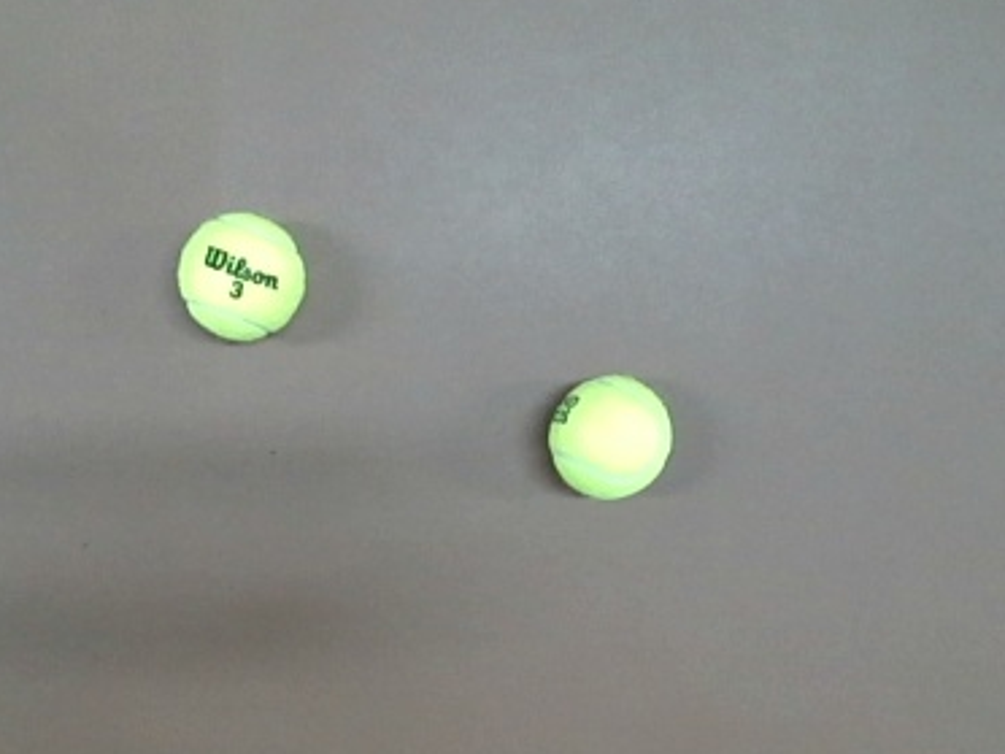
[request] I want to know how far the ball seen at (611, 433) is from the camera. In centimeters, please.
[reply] 56.5
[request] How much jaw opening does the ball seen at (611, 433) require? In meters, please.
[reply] 0.066
